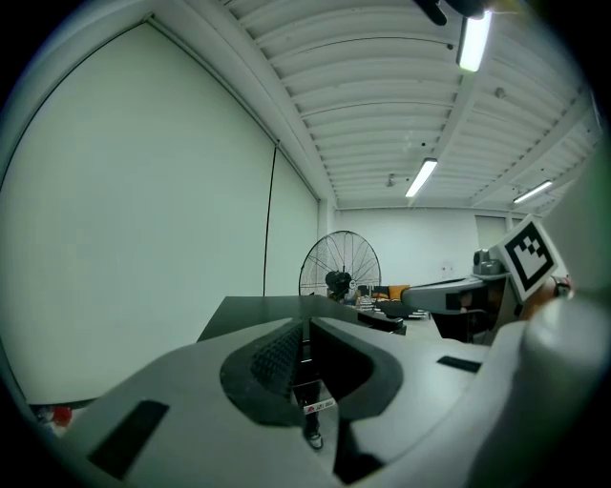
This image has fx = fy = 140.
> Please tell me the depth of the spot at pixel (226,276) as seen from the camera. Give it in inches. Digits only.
37.1
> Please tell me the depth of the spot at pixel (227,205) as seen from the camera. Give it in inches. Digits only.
37.2
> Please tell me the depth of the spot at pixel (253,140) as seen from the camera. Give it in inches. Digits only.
45.0
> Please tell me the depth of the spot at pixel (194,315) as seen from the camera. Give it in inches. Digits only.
27.0
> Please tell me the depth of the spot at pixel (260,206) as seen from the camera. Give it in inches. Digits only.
50.8
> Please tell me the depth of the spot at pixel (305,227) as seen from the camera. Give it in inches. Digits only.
91.6
